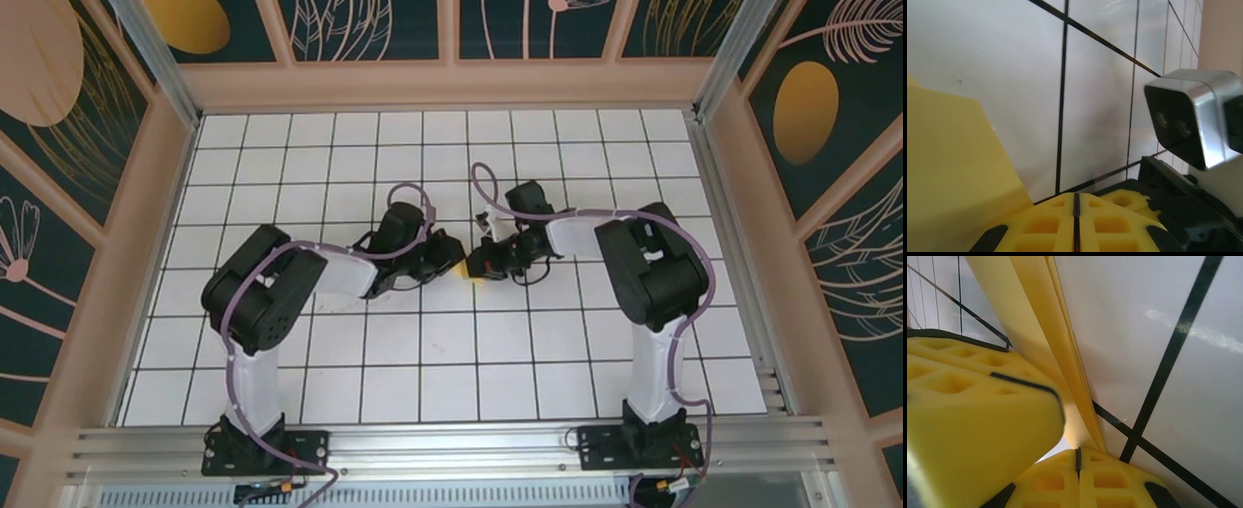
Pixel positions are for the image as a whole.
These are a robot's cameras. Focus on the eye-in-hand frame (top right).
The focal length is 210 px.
<question>What's the straight-line gap from fingertip to the paper at 949,174?</question>
<answer>54 millimetres</answer>
